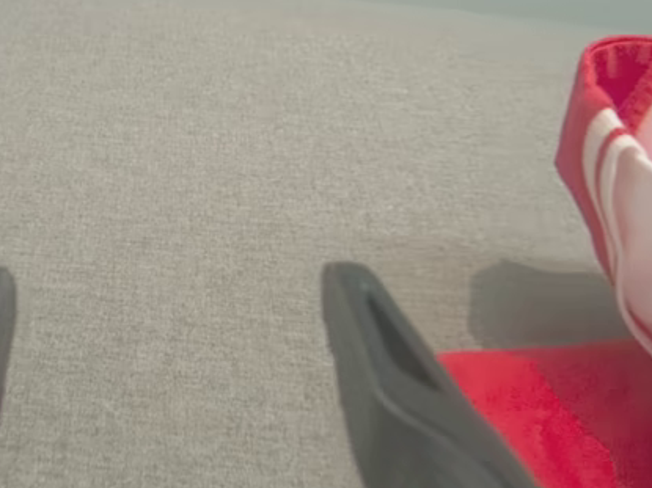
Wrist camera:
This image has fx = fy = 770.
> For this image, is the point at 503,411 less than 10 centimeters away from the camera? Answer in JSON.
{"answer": false}
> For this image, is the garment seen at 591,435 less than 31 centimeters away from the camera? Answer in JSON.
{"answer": true}
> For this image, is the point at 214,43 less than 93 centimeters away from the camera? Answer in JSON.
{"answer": true}
